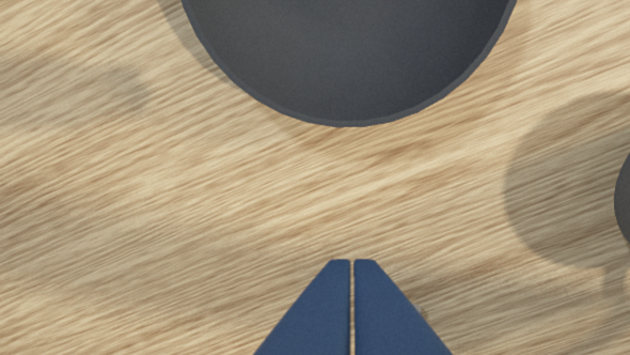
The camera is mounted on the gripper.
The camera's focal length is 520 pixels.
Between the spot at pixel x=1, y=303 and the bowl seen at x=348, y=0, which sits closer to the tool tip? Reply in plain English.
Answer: Comparing distances from the fingertips to the spot at pixel x=1, y=303 and to the bowl seen at x=348, y=0, the shorter one belongs to the bowl seen at x=348, y=0.
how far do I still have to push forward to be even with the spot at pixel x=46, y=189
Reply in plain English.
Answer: Depth-wise, along the approach, the spot at pixel x=46, y=189 lies in front of the fingers by 148 mm.
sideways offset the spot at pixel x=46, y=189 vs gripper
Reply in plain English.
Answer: With respect to the gripper tips, the lateral displacement of the spot at pixel x=46, y=189 is 158 mm left.
